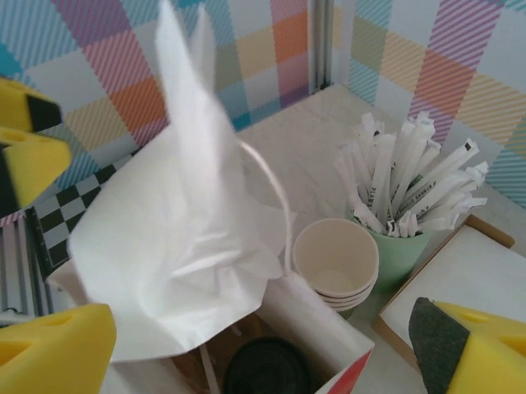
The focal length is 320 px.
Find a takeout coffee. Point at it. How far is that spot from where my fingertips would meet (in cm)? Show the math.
Where the fingertips would meet: at (264, 319), depth ≈ 9.3 cm
Takeout coffee: at (267, 371), depth ≈ 30.9 cm
Forward = object depth − fingertip depth = 30.9 − 9.3 = 21.6 cm
Right of the fingertips ≈ 0.7 cm
Down from the fingertips ≈ 13.2 cm
Distance = √(forward² + right² + down²) = √(21.6² + 0.7² + 13.2²) = 25.3 cm
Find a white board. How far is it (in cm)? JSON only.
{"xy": [468, 275], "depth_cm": 41.6}
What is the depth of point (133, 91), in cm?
58.8
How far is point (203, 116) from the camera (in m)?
0.154
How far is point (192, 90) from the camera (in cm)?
15.7
